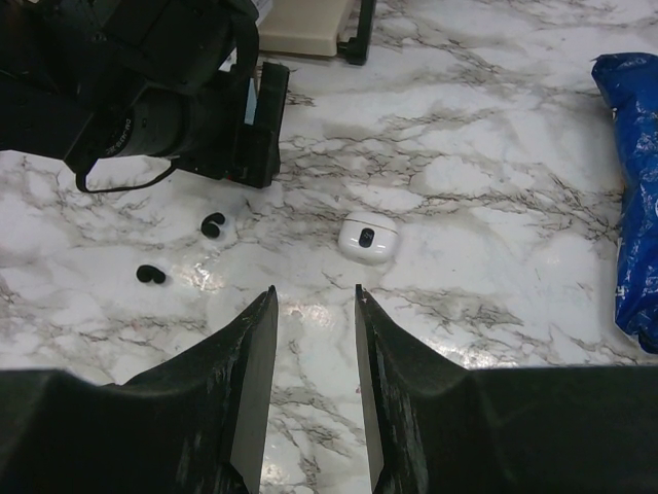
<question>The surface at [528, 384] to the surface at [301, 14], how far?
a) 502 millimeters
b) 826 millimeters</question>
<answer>a</answer>
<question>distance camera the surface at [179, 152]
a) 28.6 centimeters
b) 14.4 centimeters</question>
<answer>a</answer>
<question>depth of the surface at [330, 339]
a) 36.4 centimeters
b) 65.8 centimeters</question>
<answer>a</answer>
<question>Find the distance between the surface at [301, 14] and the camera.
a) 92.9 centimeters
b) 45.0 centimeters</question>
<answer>b</answer>
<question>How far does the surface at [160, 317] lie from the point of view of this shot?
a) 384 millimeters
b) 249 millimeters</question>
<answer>a</answer>
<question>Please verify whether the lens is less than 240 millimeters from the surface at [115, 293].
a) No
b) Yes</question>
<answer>a</answer>
